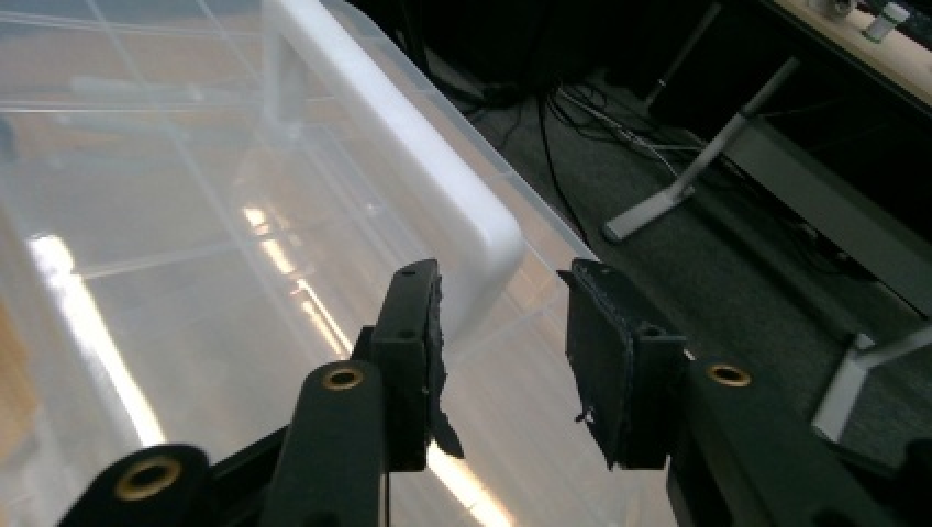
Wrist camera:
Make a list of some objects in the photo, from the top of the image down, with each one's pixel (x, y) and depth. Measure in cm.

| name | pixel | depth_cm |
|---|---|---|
| desk with metal legs | [900, 66] | 84.5 |
| black cable | [473, 99] | 166.2 |

